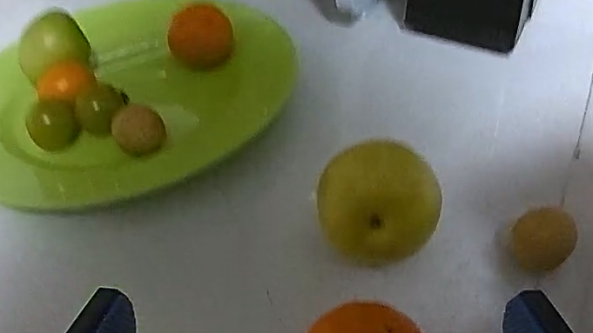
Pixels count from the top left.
Operator: How far would I have to move to get from the green plate near 216,112 to the green apple near 375,194 in a straight line? Write numbers in words.
Robot: Thirteen centimetres.
Operator: Is the green apple near 375,194 nearer the camera than the green plate near 216,112, or is it the reverse?
Robot: The green apple.
Operator: To pick up the green apple near 375,194, how wide is it across? Write numbers in words.
Robot: Five centimetres.
